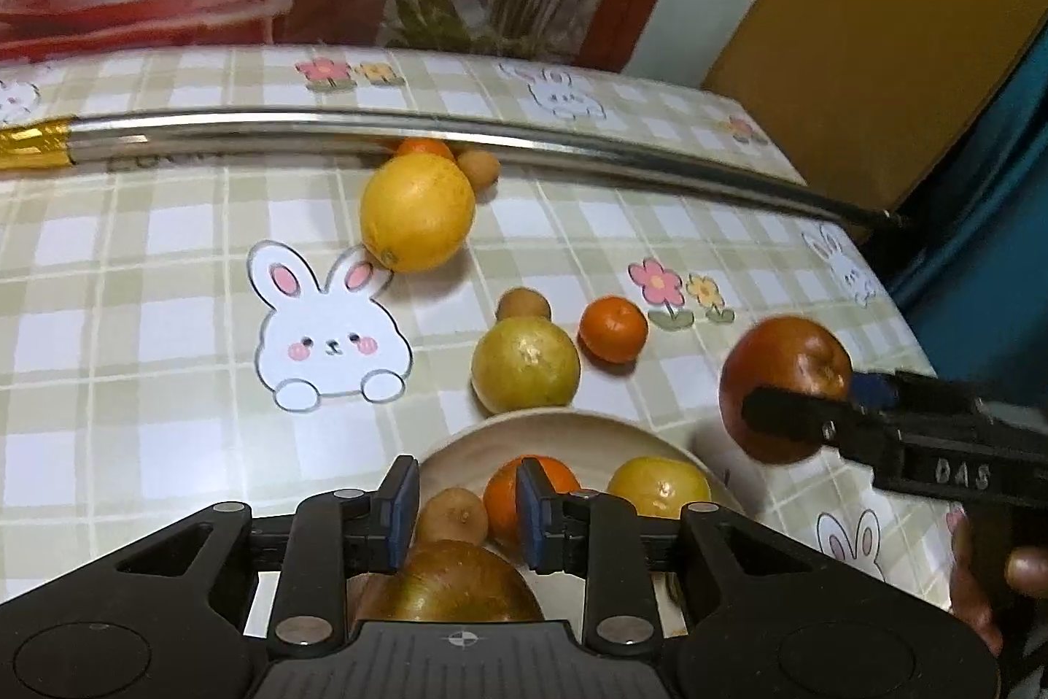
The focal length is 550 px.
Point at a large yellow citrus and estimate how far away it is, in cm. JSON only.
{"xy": [418, 211], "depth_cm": 24.2}
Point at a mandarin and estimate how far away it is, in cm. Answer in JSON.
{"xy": [500, 494], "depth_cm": 19.4}
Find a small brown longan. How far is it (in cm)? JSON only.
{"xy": [453, 516], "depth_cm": 18.5}
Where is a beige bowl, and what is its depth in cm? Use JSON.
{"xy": [548, 428], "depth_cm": 22.2}
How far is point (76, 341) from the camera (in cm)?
20.0
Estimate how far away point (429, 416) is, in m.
0.237
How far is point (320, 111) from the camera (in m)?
0.293
